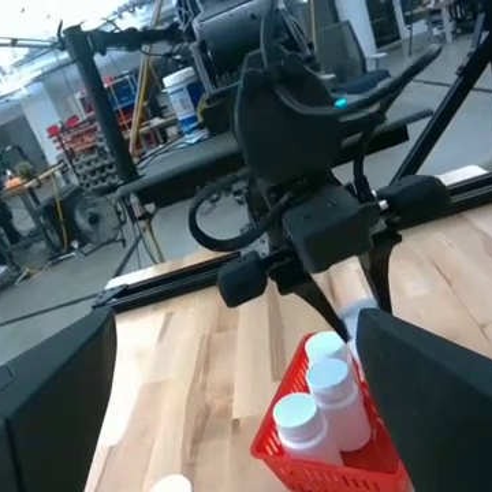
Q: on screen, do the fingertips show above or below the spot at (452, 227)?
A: below
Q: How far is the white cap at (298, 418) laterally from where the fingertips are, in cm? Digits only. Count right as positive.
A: 6.5
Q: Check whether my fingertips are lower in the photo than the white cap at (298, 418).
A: no
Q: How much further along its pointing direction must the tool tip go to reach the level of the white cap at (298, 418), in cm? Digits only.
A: 17.3
